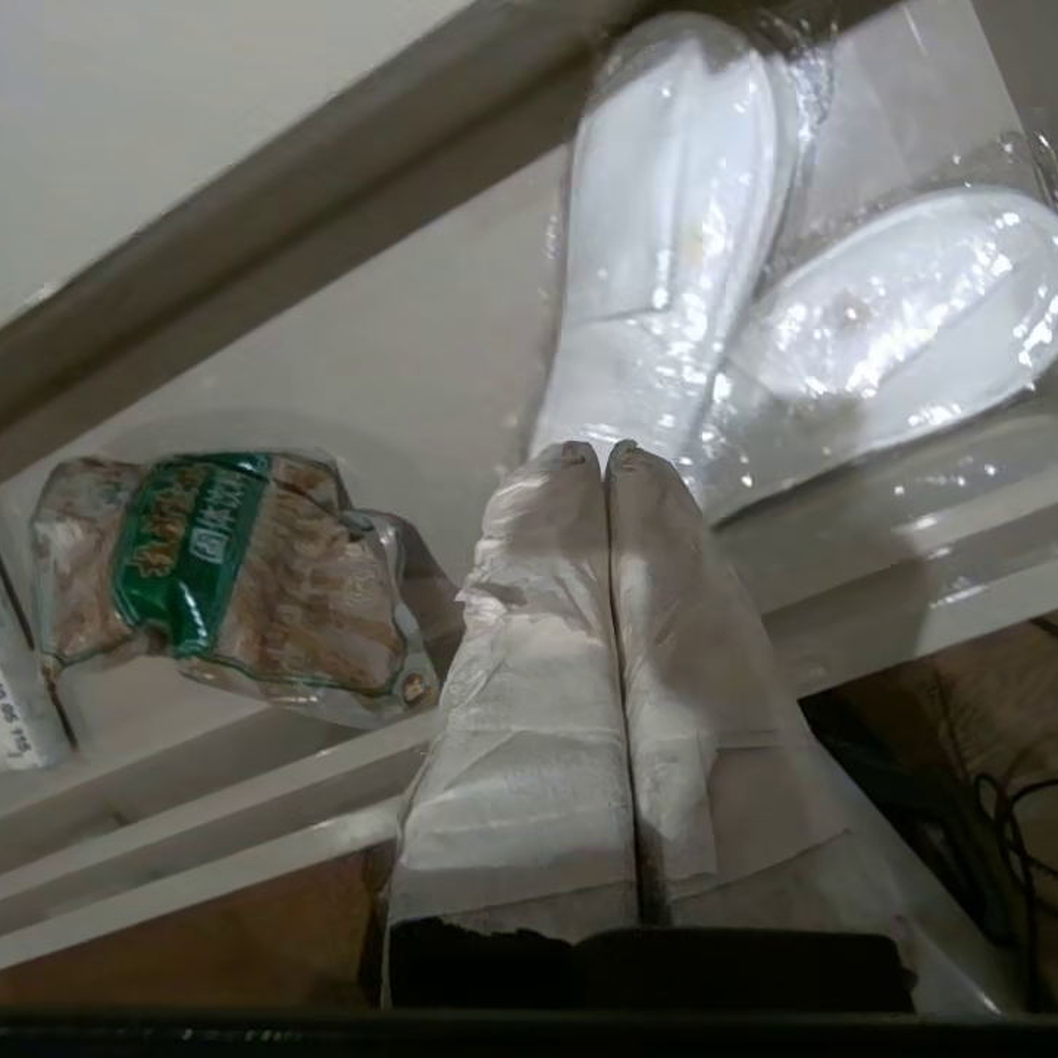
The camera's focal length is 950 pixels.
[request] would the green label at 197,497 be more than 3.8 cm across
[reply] Yes
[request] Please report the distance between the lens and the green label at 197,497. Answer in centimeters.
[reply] 56.1 cm
